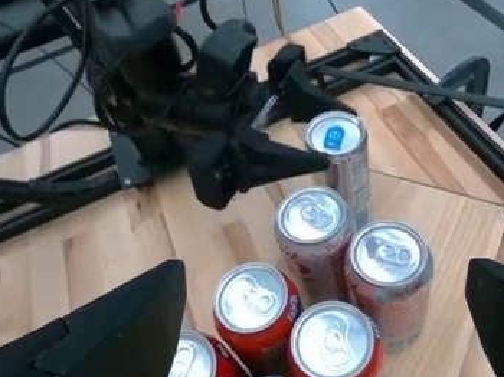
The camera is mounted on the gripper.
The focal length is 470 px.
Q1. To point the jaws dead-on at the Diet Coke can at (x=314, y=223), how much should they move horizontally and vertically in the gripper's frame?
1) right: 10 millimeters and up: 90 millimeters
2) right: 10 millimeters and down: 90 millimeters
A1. 2

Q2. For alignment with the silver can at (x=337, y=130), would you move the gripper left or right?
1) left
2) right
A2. 2

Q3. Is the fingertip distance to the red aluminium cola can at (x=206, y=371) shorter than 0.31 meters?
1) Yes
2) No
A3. 1

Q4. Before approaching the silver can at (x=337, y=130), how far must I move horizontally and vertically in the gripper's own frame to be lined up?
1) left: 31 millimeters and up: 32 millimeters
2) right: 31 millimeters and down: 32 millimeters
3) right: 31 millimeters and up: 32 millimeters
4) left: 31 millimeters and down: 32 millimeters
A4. 2

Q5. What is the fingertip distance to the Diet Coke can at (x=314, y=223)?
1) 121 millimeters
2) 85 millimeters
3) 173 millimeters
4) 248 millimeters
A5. 4

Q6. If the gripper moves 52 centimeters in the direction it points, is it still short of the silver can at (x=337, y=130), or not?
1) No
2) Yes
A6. 1

